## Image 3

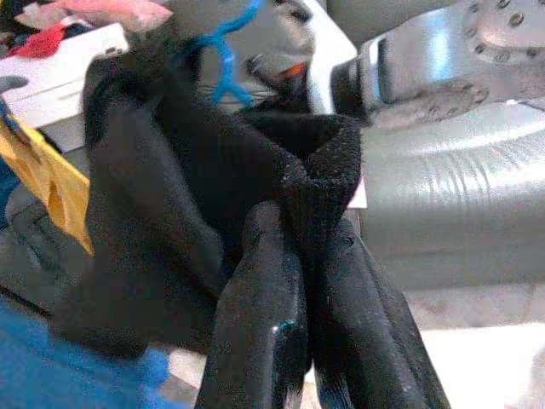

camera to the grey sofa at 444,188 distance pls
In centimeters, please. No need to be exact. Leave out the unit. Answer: 78
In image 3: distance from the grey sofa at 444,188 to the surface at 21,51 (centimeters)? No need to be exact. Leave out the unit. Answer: 113
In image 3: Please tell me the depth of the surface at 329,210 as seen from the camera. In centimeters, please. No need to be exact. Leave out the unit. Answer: 7
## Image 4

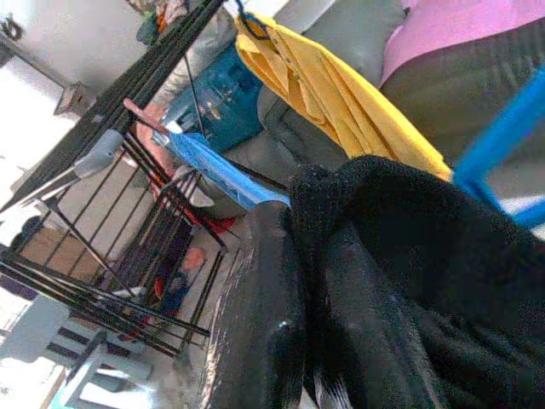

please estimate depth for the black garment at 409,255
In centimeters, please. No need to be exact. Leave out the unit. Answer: 11
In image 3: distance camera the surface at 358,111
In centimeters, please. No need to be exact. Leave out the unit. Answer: 23
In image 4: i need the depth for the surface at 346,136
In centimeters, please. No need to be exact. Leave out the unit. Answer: 79
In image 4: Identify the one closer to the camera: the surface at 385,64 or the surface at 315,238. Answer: surface at 315,238
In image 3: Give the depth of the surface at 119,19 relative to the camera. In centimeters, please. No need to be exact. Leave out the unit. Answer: 112
